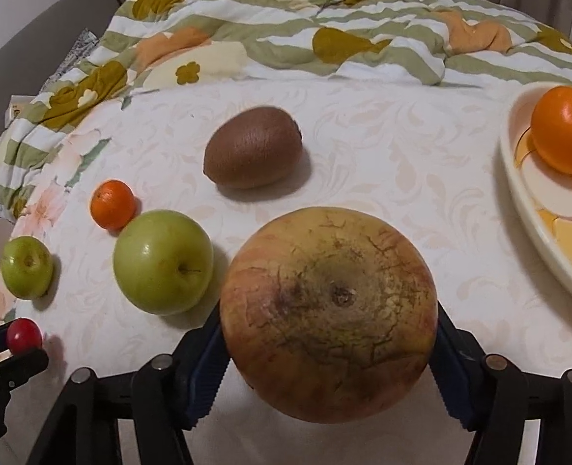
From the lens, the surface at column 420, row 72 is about 43.4 cm away.
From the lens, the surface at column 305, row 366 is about 6.8 cm away.
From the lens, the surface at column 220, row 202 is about 19.1 cm away.
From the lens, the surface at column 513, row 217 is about 14.0 cm away.
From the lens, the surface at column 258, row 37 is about 65.6 cm away.
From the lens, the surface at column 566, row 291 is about 11.0 cm away.
